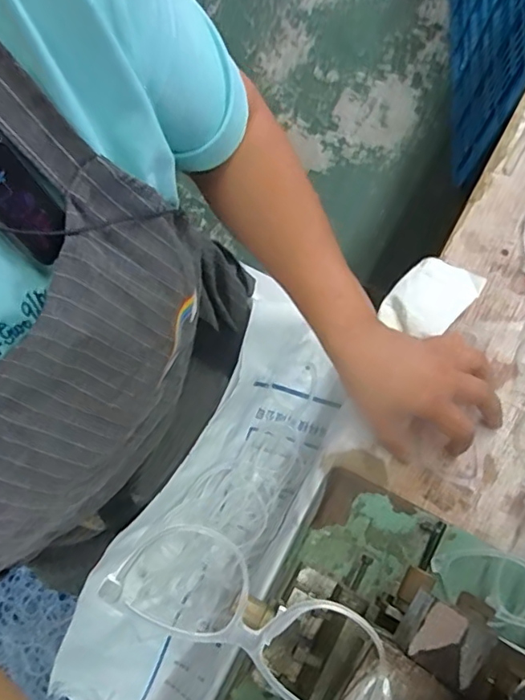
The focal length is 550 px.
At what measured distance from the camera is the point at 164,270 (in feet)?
1.034

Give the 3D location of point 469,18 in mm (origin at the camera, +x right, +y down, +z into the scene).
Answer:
(496, -792, 1390)

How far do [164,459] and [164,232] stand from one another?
256 millimetres

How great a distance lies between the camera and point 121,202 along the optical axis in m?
0.275

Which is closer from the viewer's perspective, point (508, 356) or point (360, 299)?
point (360, 299)

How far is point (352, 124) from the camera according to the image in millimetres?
1412

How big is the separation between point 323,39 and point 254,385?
1303mm

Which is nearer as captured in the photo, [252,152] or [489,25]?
[252,152]

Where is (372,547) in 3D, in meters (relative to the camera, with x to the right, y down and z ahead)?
(0.080, 0.145, 0.396)

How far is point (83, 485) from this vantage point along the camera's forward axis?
1.050 ft

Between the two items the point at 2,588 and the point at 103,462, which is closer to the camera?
the point at 103,462

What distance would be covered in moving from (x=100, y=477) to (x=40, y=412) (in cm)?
7.5

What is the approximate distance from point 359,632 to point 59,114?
0.995 feet

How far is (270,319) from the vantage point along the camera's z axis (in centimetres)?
59.2

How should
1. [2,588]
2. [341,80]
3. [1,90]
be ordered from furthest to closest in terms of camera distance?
[341,80] → [2,588] → [1,90]

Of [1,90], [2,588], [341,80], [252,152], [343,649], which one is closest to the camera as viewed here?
[1,90]

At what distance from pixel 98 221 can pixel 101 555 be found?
16.04 inches

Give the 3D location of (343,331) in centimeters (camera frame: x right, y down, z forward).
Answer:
(6.0, -1.4, 41.4)

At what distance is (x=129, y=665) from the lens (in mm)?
656

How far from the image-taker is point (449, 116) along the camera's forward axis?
1.411 metres

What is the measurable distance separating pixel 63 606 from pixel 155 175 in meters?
0.992

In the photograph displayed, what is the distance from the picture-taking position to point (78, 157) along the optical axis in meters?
0.250

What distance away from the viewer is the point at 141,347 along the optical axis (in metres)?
0.307
